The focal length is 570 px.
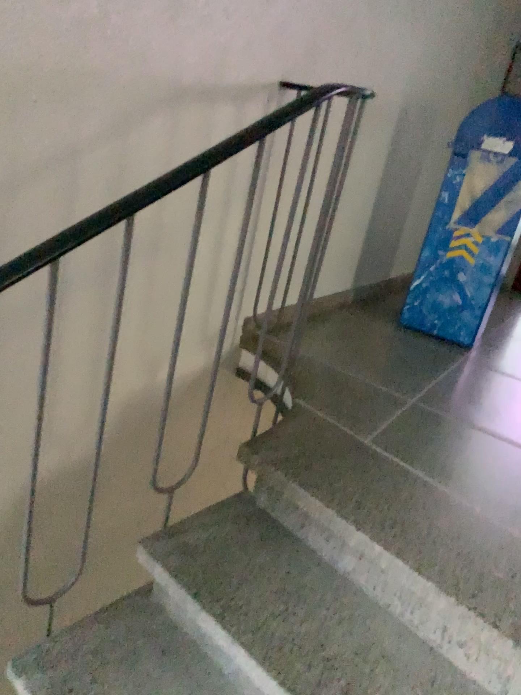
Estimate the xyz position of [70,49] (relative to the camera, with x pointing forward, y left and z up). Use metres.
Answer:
(1.23, 0.41, 0.62)

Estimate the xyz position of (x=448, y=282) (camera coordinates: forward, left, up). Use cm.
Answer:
(267, -87, 27)

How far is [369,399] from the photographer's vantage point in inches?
76.3

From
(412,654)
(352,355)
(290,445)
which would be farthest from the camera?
(352,355)

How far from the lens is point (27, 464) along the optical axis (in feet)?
5.32

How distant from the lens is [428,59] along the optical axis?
2.84 meters

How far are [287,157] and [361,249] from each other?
953 mm

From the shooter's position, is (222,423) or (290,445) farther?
(222,423)

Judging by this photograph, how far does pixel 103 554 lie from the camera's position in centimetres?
204

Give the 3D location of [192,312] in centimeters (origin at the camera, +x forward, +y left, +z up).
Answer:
(203, 24, 10)

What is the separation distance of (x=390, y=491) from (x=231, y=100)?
1.21 meters

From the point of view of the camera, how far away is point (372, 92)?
2.22 m

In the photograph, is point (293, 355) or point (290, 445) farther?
point (293, 355)

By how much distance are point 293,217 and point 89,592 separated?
61.0 inches

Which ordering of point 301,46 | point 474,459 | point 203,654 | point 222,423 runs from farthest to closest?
point 222,423 → point 301,46 → point 474,459 → point 203,654

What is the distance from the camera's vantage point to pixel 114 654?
4.10ft

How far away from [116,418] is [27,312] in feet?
1.87

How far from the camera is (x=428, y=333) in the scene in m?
2.72

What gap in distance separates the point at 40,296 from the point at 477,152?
196cm

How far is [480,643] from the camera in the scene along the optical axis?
1169 millimetres

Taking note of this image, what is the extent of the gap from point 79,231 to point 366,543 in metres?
0.91

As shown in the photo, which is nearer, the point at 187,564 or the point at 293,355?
the point at 187,564

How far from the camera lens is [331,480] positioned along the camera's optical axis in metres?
1.45
